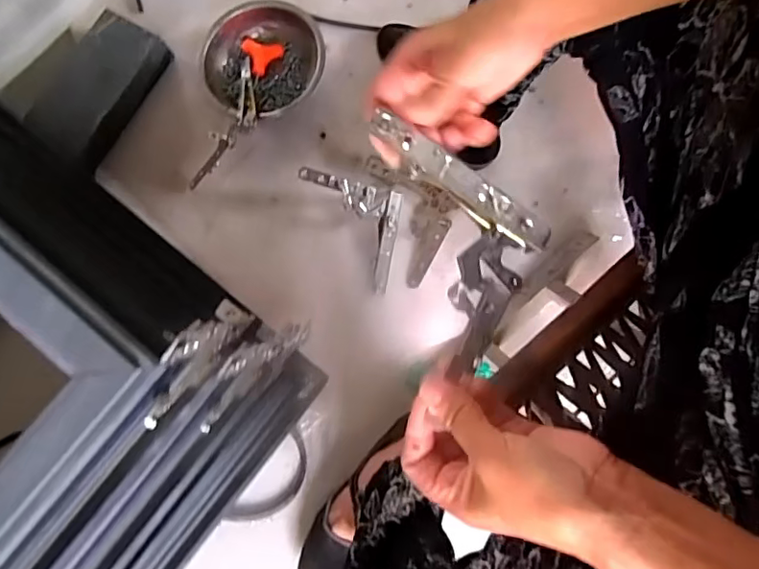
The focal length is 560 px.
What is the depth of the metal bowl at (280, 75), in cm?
81.8
